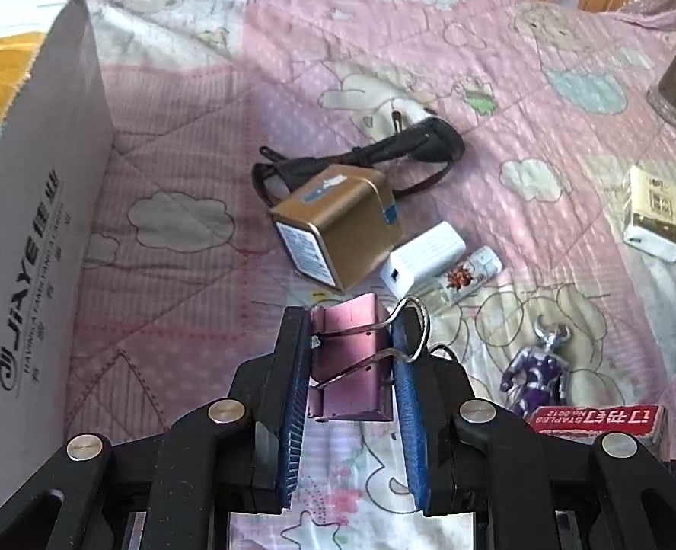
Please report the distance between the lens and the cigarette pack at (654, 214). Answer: ~297 millimetres
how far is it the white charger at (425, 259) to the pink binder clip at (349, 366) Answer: ~144 millimetres
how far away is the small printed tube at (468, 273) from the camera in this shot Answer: ~270 millimetres
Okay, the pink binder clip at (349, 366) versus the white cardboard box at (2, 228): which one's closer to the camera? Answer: the pink binder clip
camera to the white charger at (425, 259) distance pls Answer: ~251 millimetres
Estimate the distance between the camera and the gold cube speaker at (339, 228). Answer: ~226 millimetres
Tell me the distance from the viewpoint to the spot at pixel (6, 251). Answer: ~147 millimetres
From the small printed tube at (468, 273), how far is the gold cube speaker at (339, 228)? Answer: ~91 millimetres
